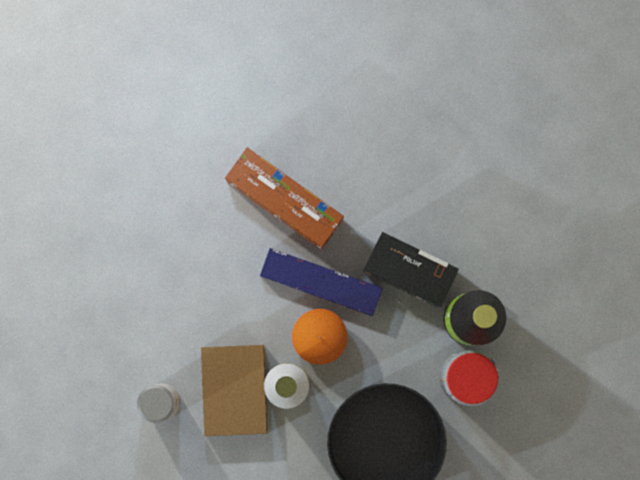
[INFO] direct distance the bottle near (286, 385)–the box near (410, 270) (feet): 0.9
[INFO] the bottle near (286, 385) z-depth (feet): 9.4
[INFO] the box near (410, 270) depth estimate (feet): 9.9
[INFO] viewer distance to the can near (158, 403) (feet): 9.7
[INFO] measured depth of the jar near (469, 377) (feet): 9.6
